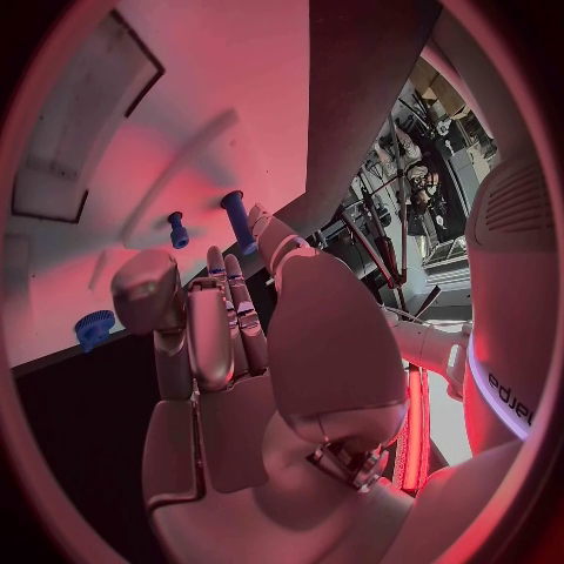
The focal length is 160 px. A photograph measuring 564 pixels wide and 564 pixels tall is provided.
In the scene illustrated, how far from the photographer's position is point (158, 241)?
0.112 m

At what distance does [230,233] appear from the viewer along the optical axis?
20.0 cm

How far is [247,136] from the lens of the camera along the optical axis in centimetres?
8.7

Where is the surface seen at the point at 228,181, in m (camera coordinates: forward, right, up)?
(0.113, -0.039, 0.064)

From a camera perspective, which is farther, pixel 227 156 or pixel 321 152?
pixel 321 152

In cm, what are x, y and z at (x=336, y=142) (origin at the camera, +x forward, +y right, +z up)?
(14.8, 6.8, 12.8)

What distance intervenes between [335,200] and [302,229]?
0.117 meters

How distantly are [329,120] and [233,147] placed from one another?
0.093m

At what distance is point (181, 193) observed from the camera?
0.297ft

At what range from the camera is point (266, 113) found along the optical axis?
3.06 inches

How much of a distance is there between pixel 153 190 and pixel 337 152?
0.651ft

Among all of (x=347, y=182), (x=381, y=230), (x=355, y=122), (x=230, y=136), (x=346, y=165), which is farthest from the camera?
(x=381, y=230)

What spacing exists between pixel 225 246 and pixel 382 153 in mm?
2763

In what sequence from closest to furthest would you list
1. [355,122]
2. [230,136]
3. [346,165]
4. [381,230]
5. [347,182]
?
[230,136] < [355,122] < [346,165] < [347,182] < [381,230]

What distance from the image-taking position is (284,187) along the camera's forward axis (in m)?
0.178

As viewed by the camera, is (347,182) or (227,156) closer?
(227,156)

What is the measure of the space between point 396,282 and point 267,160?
68.9cm

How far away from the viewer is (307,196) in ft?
0.822

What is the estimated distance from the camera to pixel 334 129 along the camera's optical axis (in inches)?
4.95

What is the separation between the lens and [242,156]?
0.100 m

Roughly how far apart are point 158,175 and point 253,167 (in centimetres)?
7.4

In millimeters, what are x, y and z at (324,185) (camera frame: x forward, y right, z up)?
(244, 81, 131)

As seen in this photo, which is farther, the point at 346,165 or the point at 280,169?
the point at 346,165
